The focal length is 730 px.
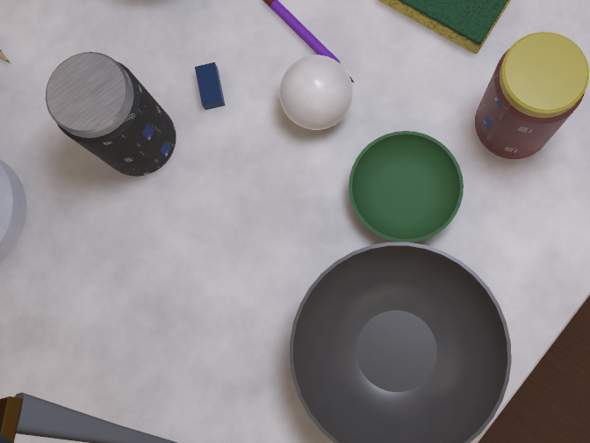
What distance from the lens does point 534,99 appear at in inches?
21.06

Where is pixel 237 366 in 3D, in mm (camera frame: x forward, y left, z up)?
(654, 52, -130)

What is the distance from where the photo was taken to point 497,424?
4.663 ft

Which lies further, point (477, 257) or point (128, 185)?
point (128, 185)

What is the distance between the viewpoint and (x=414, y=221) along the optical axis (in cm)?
65.5

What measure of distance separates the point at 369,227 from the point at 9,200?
1.071ft

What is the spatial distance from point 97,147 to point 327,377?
0.271 m

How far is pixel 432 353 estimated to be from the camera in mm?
635

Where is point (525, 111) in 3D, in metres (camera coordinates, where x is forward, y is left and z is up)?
(0.542, -0.174, 0.083)

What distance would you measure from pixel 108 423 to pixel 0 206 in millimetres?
405

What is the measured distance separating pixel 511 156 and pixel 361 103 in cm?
14.7

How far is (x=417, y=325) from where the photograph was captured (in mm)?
640

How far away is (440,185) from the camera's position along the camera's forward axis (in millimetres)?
657

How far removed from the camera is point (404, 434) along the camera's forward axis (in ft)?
1.982

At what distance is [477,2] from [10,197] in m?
0.462

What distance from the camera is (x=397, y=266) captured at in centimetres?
62.4

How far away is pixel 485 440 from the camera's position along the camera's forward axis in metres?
1.418

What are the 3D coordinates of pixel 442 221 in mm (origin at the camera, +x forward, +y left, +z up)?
(639, -131, 0)

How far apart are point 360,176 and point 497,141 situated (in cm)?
12.4
